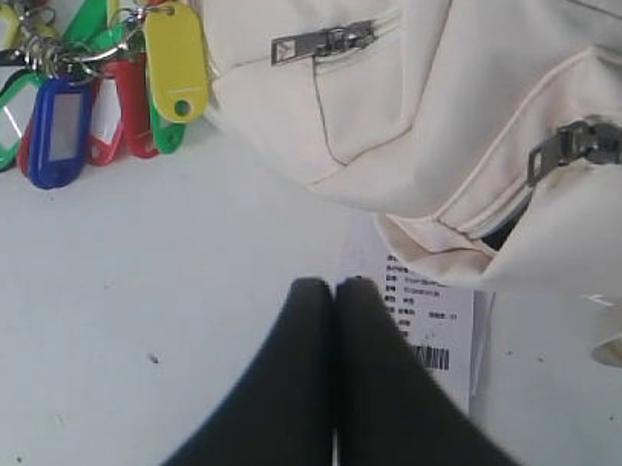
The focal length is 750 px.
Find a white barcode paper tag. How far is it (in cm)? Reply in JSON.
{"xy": [432, 313], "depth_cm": 31.8}
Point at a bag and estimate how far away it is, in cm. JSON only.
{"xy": [513, 25], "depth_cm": 18.1}
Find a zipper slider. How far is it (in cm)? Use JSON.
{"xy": [327, 43], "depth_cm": 25.1}
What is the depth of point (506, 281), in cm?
22.4
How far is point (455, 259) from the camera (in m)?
0.256
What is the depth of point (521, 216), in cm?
21.4
